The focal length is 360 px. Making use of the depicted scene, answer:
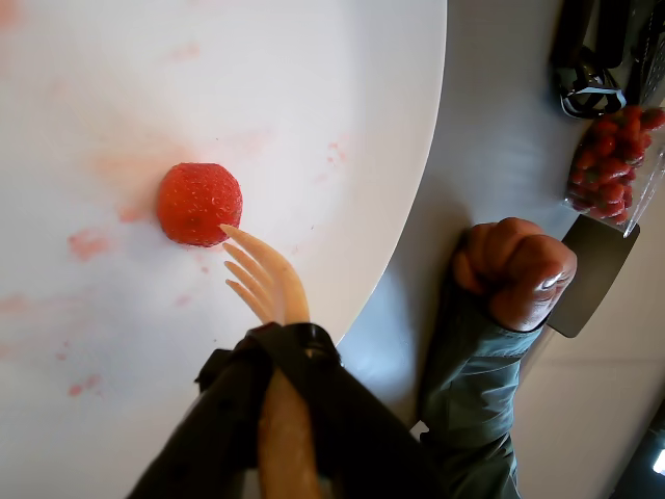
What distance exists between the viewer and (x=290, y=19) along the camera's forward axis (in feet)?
0.579

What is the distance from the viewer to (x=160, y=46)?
0.152m

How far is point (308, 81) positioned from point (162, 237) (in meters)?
0.112

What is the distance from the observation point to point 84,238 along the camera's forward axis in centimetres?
16.0

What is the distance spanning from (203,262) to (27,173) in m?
0.082

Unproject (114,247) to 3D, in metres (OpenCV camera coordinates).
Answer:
(-0.088, -0.012, 0.168)

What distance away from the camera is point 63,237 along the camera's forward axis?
155mm

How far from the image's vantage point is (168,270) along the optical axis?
18.5 cm

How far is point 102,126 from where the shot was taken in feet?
0.498

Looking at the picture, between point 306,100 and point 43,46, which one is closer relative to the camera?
point 43,46

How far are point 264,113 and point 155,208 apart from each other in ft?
0.241

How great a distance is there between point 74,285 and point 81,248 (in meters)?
0.017

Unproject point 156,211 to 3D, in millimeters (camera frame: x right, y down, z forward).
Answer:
(-70, -29, 172)

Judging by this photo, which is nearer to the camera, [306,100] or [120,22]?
[120,22]

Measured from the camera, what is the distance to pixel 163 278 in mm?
184

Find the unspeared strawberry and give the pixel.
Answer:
[198,204]

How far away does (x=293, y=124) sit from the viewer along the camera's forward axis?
0.197m
